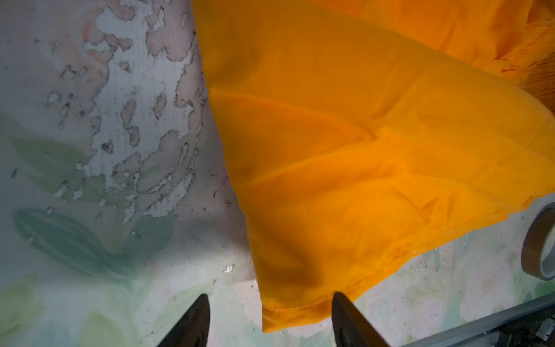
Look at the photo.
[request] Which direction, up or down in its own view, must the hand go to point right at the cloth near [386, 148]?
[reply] Nudge it up.
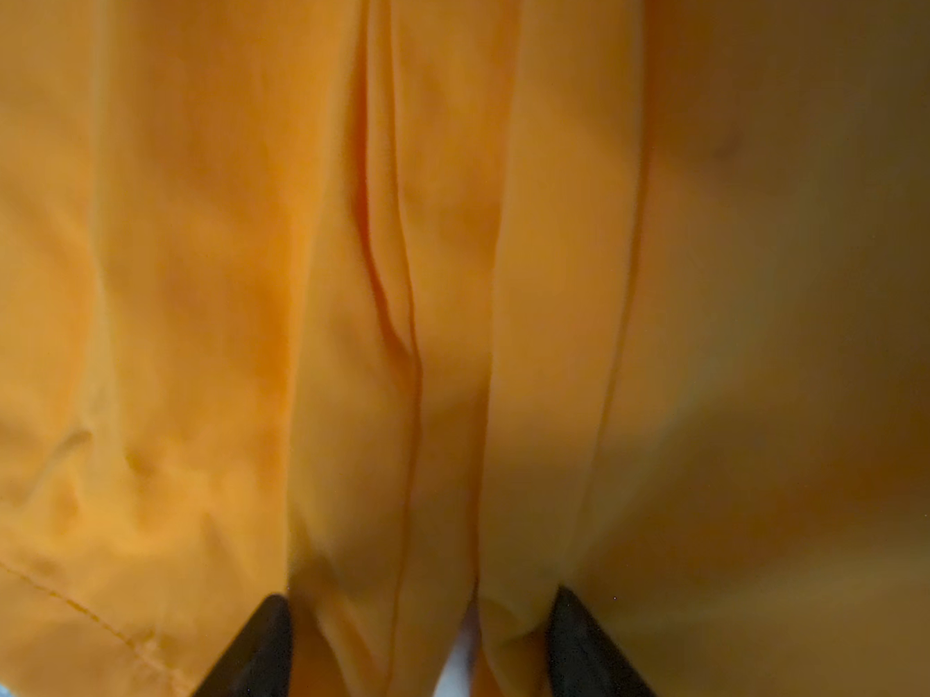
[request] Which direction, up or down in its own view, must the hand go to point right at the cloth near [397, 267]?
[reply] Nudge it up.
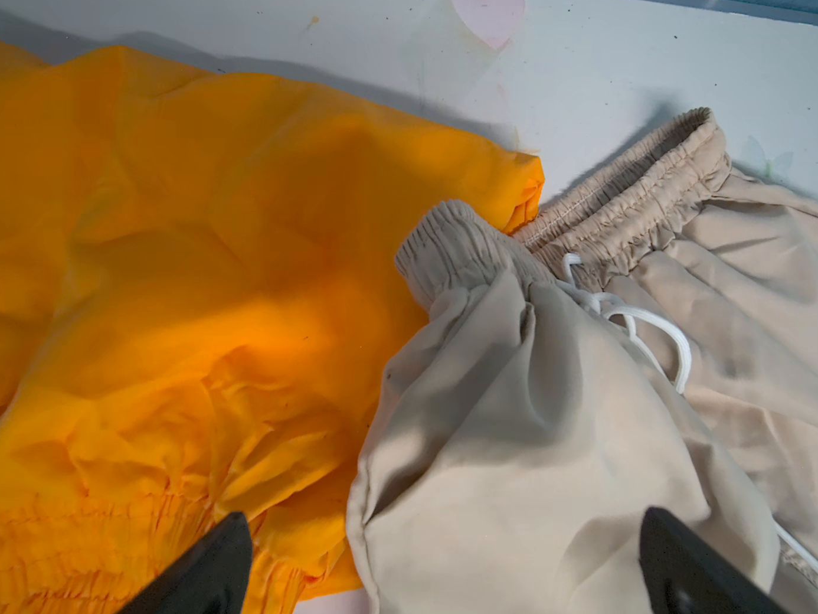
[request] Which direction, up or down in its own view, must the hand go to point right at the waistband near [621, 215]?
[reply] Nudge it up.
